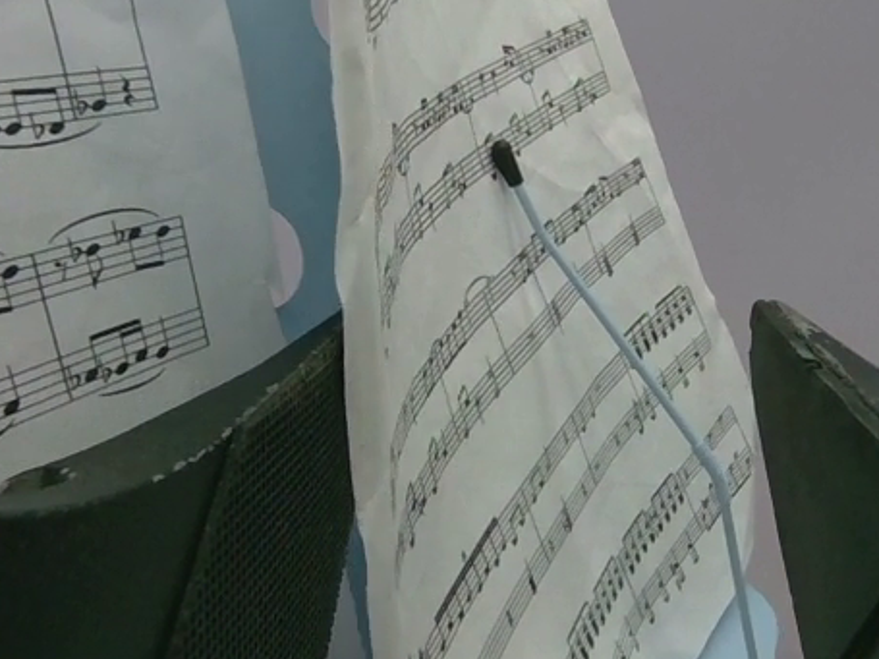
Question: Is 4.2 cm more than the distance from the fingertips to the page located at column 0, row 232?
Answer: No.

